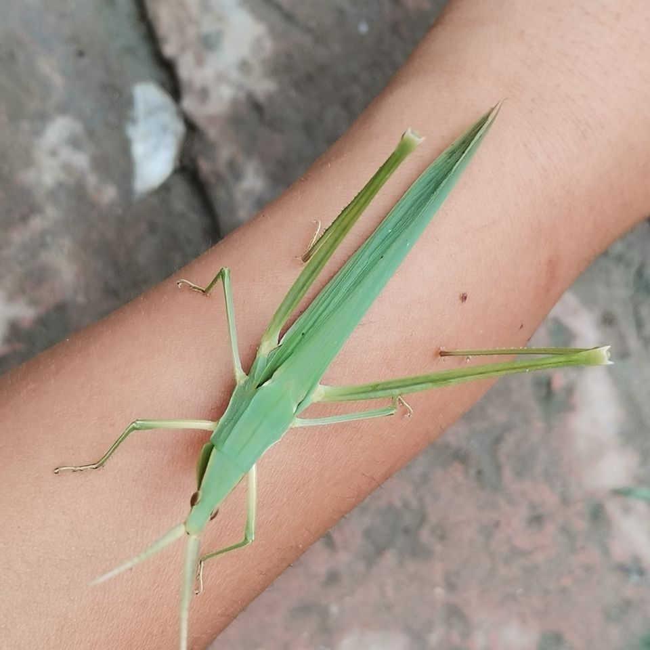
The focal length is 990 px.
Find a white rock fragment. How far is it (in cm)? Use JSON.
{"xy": [153, 135], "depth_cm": 24.0}
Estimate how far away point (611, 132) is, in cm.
18.8
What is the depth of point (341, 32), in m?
0.248
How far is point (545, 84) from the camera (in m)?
0.186
